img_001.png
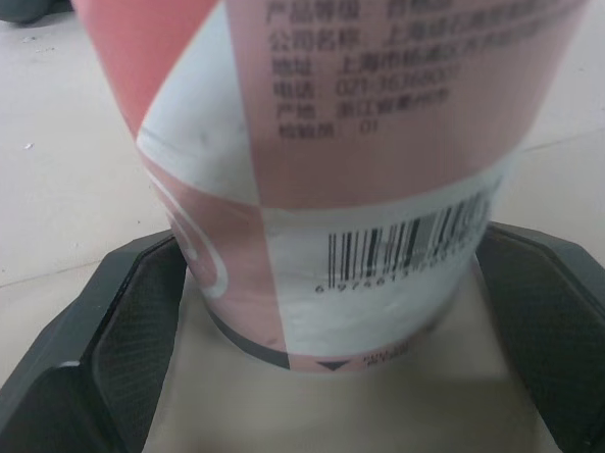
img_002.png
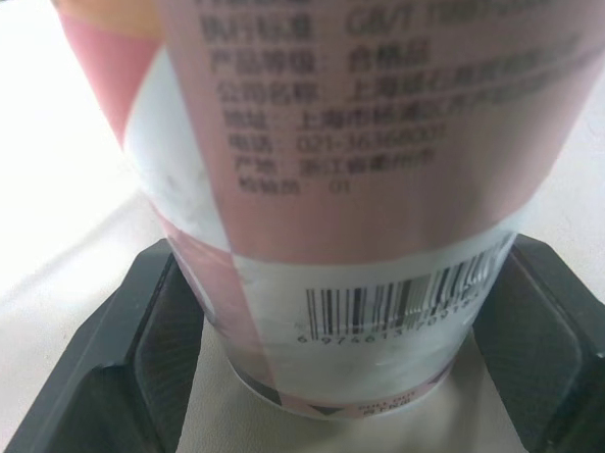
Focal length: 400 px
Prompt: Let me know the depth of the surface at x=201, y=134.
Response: 1.7 inches

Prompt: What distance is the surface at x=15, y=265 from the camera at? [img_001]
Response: 4.3 inches

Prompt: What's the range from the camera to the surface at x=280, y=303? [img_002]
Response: 2.1 inches

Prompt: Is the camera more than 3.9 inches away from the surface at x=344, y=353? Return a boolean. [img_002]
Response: false

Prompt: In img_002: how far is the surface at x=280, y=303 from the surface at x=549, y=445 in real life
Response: 1.9 inches

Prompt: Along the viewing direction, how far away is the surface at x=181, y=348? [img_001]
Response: 3.5 inches

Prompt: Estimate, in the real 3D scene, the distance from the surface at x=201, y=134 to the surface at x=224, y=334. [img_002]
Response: 1.5 inches

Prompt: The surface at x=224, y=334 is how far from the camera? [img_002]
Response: 2.7 inches

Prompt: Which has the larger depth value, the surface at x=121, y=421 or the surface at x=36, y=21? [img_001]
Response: the surface at x=36, y=21

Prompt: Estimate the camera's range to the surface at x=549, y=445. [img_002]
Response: 2.5 inches

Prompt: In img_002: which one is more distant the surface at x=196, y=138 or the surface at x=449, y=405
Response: the surface at x=449, y=405

